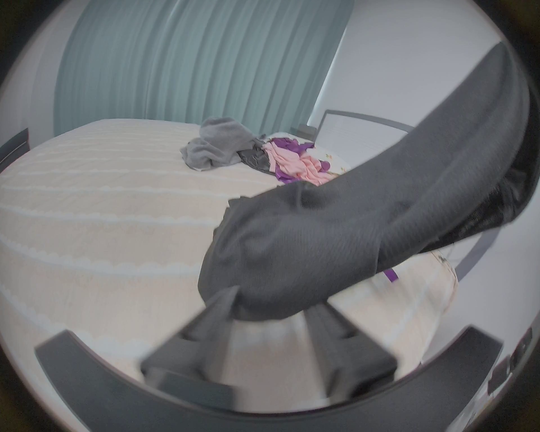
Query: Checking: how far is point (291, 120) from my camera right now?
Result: Estimated at 1.463 m.
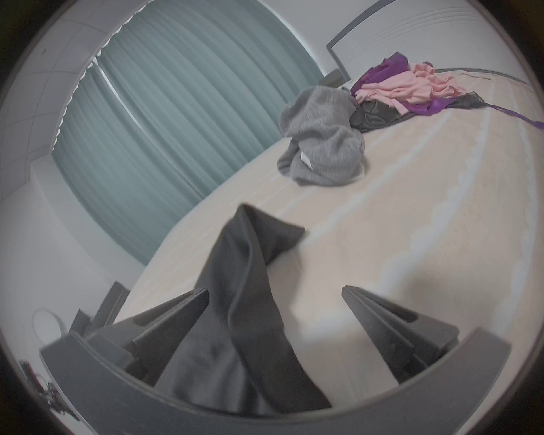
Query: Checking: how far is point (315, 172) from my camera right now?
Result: Estimated at 0.184 m.
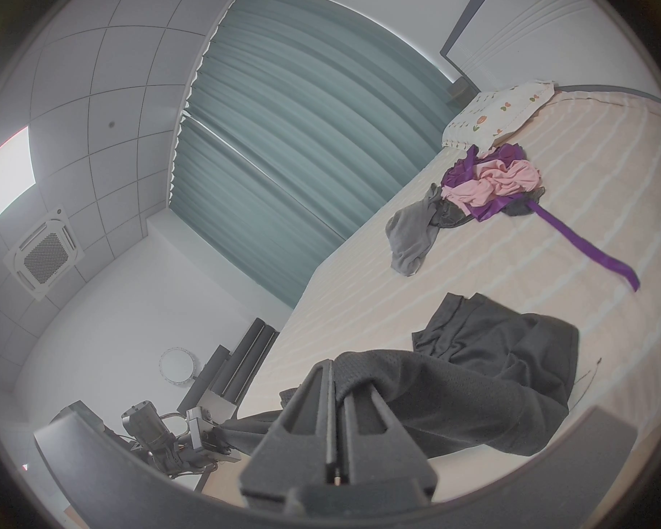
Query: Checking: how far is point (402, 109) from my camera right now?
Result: Estimated at 1.144 m.
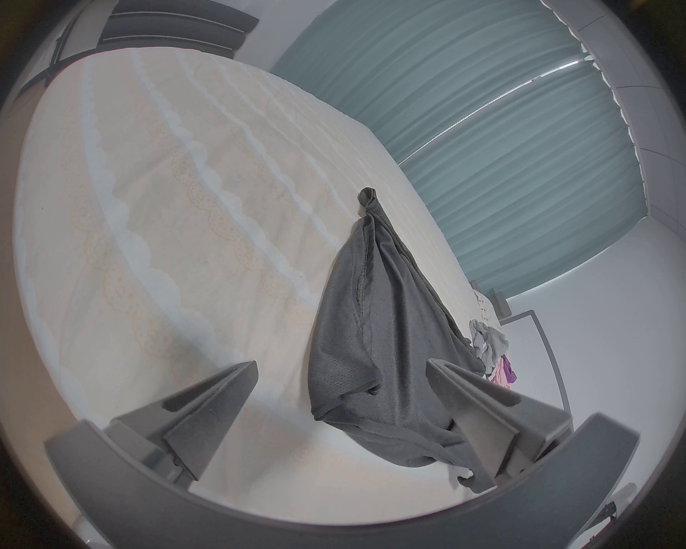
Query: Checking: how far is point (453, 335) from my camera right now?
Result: Estimated at 0.346 m.
